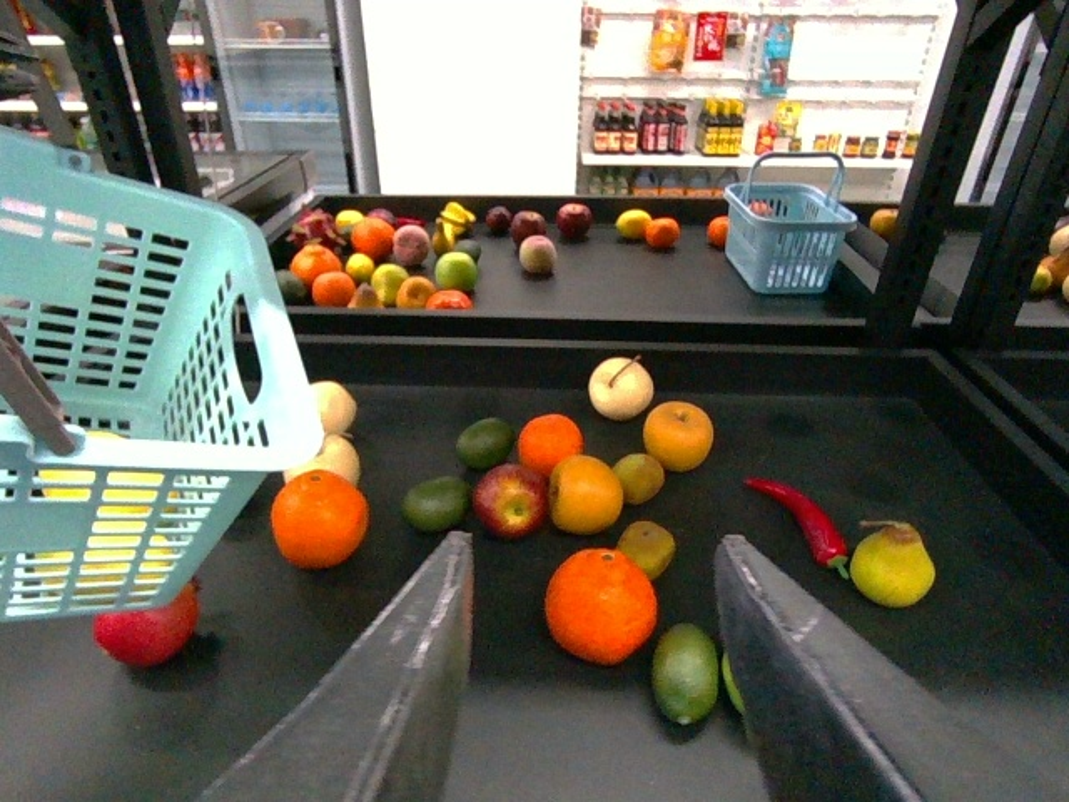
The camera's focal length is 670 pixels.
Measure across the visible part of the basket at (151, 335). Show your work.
Real size ≈ 29.5 cm
Opposite edges: (162, 189), (162, 604)
Size in the image = 604 - 189 = 415 px
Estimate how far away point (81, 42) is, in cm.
78.4
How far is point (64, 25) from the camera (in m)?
0.766
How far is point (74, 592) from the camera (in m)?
0.402
